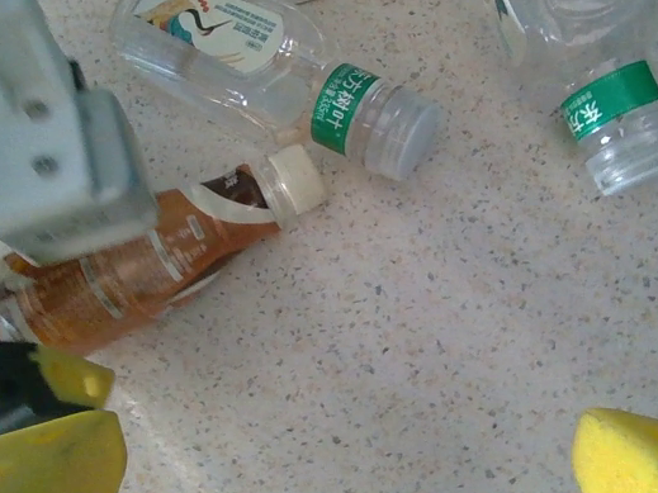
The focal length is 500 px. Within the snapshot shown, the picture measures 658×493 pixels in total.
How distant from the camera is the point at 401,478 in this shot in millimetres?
225

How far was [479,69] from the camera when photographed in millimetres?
262

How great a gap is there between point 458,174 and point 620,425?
185mm

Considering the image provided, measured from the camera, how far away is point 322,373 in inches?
9.52

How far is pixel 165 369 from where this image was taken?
25.7 cm

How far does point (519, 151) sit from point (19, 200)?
0.707 feet

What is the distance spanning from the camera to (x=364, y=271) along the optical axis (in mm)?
249

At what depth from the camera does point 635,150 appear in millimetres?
202

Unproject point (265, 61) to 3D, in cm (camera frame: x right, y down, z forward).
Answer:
(-2.8, -8.1, 21.9)

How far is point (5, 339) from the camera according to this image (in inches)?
8.36

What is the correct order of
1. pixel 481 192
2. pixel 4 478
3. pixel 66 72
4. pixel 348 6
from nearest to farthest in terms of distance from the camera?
pixel 4 478
pixel 66 72
pixel 481 192
pixel 348 6

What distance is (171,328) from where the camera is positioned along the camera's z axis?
261 mm

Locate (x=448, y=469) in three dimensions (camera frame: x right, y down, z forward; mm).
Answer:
(54, 101, 222)

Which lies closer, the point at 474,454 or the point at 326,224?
the point at 474,454

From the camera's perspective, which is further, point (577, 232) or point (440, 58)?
point (440, 58)

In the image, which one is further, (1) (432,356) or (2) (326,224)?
(2) (326,224)

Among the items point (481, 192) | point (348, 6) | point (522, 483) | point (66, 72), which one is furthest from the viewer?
point (348, 6)

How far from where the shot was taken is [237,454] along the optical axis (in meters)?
0.240

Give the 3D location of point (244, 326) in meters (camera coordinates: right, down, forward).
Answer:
(-0.043, 0.041, 0.254)

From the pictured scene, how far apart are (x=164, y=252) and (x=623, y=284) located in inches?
8.22

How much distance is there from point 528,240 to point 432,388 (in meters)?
0.085

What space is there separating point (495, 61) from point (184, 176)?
0.590ft

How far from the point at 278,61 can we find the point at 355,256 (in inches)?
3.91
